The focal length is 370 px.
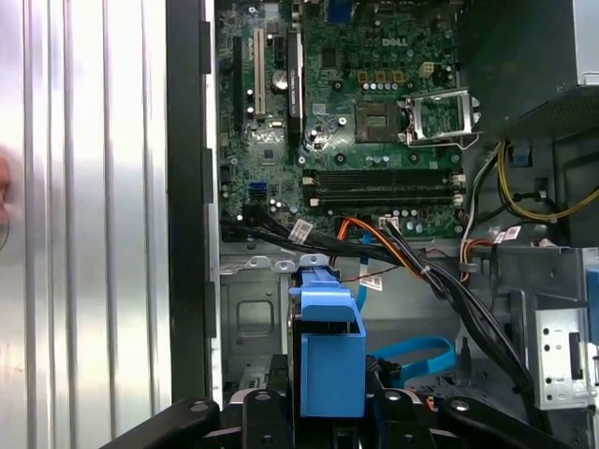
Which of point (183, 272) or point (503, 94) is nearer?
point (183, 272)

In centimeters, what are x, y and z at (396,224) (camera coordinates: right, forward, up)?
(9.3, 34.8, 0.4)

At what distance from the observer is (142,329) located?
37.2cm

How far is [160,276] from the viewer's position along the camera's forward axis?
375 mm

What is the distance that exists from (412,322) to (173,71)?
318mm

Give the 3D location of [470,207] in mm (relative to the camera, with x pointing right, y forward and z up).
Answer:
(174, 372, 22)

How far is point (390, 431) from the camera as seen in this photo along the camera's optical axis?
0.09 m

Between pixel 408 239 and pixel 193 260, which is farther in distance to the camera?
pixel 408 239

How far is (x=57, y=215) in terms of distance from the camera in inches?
14.65

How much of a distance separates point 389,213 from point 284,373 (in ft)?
0.84

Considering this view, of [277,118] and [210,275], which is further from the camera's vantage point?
[277,118]

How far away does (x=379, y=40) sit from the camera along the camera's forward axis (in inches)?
14.91

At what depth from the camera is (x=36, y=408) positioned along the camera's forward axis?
0.36 m

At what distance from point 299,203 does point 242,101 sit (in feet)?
0.37

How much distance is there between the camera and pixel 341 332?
0.12 meters

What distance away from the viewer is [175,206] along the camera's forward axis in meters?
0.20

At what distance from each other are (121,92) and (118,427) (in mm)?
340
